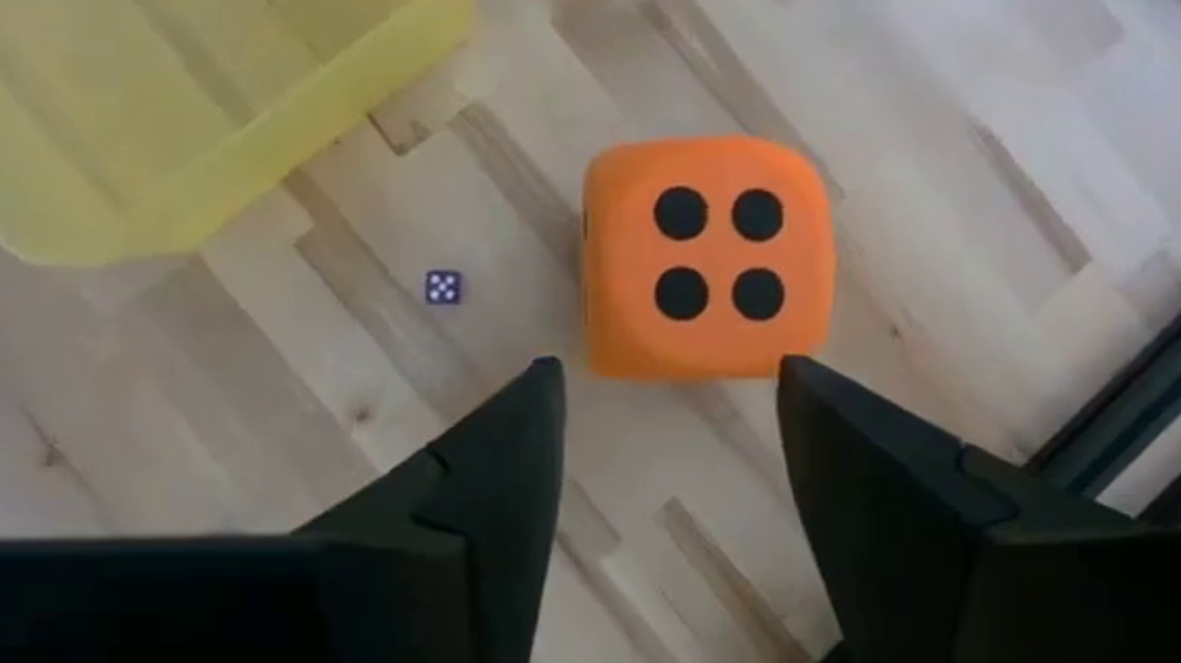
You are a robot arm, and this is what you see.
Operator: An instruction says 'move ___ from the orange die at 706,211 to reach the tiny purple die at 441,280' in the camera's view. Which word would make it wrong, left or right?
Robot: right
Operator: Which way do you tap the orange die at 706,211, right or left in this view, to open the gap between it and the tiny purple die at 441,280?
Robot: right
